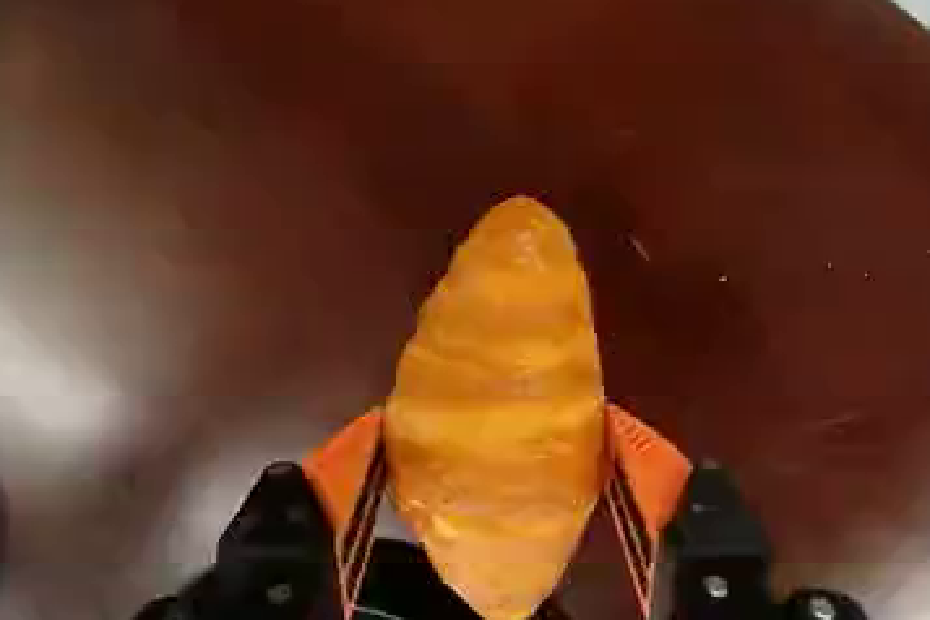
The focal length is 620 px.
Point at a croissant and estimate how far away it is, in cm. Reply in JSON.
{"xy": [496, 415], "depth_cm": 16.5}
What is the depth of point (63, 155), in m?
0.20
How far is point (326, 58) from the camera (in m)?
0.18
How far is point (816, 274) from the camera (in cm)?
17.5
